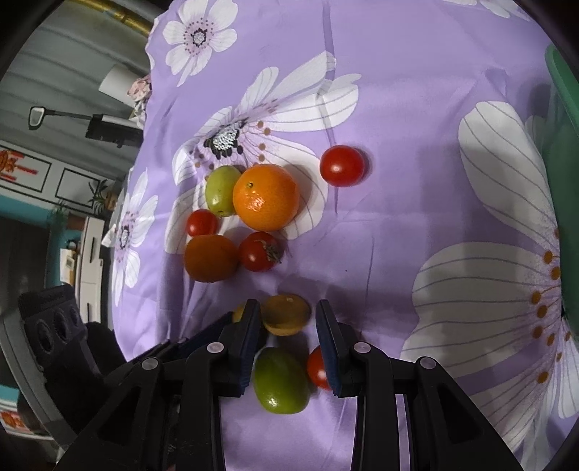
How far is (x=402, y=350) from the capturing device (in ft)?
0.329

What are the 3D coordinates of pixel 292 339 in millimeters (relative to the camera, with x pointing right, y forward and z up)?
(3, 136, -59)

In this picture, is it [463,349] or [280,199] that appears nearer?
[463,349]

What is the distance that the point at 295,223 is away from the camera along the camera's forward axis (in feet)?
0.507

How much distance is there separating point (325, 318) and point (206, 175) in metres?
0.172

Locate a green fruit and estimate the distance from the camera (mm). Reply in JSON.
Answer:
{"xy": [280, 380], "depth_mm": 109}

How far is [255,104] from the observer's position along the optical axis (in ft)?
0.645

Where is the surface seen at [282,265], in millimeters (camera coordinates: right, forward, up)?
(-5, 151, -12)

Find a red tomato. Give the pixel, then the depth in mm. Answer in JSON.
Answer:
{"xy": [317, 367], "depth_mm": 106}

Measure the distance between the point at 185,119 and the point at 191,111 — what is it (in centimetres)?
1.7

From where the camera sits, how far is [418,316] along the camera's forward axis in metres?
0.100

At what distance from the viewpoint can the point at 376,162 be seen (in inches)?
4.98

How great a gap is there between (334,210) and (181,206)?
0.146 m

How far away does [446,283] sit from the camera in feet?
0.304

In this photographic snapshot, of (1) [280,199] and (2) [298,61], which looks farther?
(2) [298,61]

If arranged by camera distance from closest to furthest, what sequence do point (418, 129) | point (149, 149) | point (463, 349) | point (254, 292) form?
point (463, 349) → point (418, 129) → point (254, 292) → point (149, 149)

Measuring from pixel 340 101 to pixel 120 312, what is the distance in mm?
428

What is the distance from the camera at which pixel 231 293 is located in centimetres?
16.9

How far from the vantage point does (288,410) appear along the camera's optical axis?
10.5 centimetres
